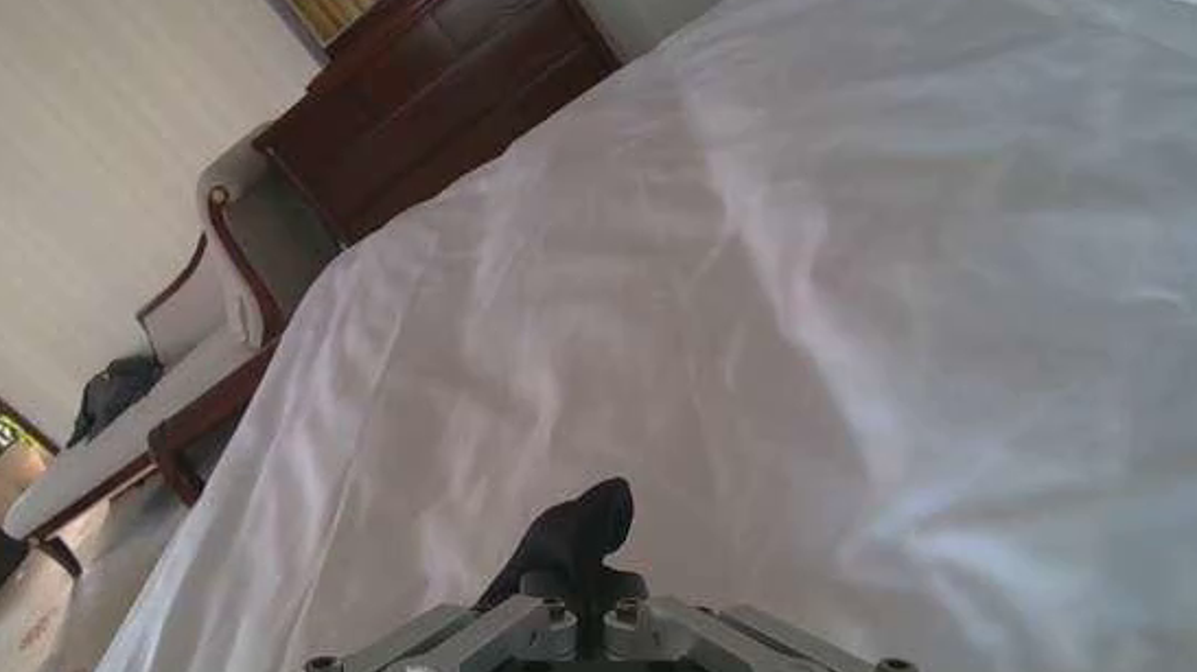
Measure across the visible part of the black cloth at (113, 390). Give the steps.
Actual size: about 43.3 cm
Edge pixels: (75, 422), (151, 359)
Apparent size = sqrt((151 - 75)^2 + (422 - 359)^2) = 99 px
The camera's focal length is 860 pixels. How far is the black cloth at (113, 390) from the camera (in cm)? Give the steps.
Distance from the camera = focal length * actual size / apparent size = 860 * 43.3 / 99 = 376.1 cm
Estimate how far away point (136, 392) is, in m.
3.644
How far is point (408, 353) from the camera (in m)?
0.893
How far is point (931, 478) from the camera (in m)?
0.373
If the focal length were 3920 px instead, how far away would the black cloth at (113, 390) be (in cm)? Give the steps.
Distance from the camera = focal length * actual size / apparent size = 3920 * 43.3 / 99 = 1714.5 cm
